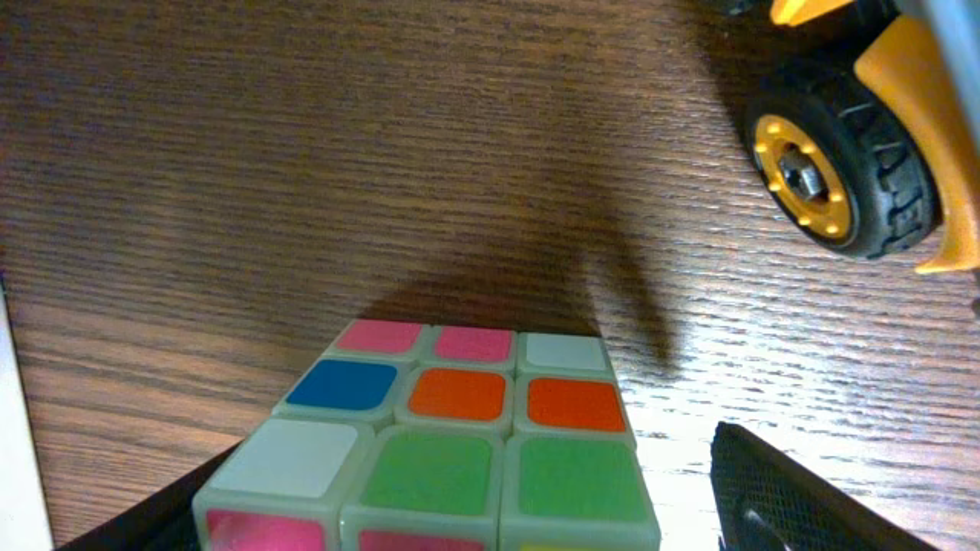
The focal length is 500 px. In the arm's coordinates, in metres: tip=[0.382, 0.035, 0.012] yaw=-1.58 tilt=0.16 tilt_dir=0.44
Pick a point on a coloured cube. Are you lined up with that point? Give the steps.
Coloured cube: at (270, 498)
Spot straight below the gripper: (491, 396)
Gap right in the picture: about -0.023 m
Gap up in the picture: about 0.017 m (measured parallel to the ground, though from here the point appears below the landing spot)
Picture right, in the arm's axes = (cos(yaw), sin(yaw)) = (cos(-1.58), sin(-1.58)) = (-0.009, -1.000)
Picture up, in the arm's axes = (-sin(yaw), cos(yaw)) = (1.000, -0.009)
Move = gap right * picture right + gap up * picture up = -0.023 * (-0.009, -1.000) + 0.017 * (1.000, -0.009) = (0.017, 0.023) m
Target = tip + move = (0.382, 0.035) + (0.017, 0.023) = (0.399, 0.058) m
Distance to move = sqrt(0.017^2 + 0.023^2) = 0.029 m
Lined up (within 0.02 m)? 0.029 >= 0.02, so no
